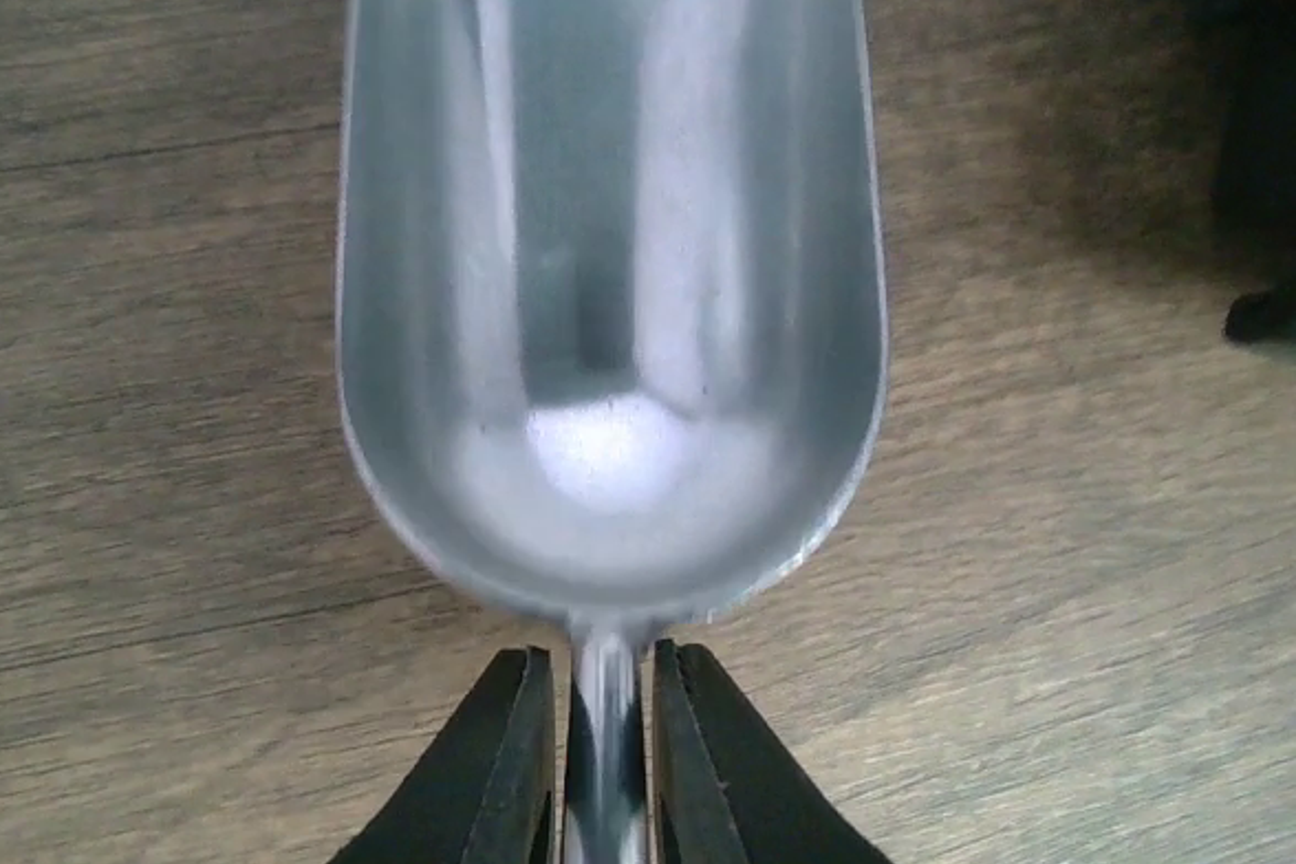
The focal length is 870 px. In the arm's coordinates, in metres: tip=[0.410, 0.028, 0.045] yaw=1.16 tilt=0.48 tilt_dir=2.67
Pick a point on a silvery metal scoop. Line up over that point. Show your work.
Silvery metal scoop: at (613, 287)
Where the gripper would land: (597, 629)
Error right in the image ≈ 0.002 m
Error up in the image ≈ 0.050 m
Image right, in the arm's axes = (cos(yaw), sin(yaw)) = (cos(1.16), sin(1.16)) = (0.399, 0.917)
Image up, in the arm's axes = (-sin(yaw), cos(yaw)) = (-0.917, 0.399)
Move = error right × image right + error up × image up = 0.002 × (0.399, 0.917) + 0.050 × (-0.917, 0.399) = (-0.045, 0.022) m
Target = tip + move = (0.410, 0.028) + (-0.045, 0.022) = (0.365, 0.050) m
Length of the move = √((-0.045)² + 0.022²) = 0.050 m
Already lined up (within 0.02 m)? 0.050 ≥ 0.02, so no
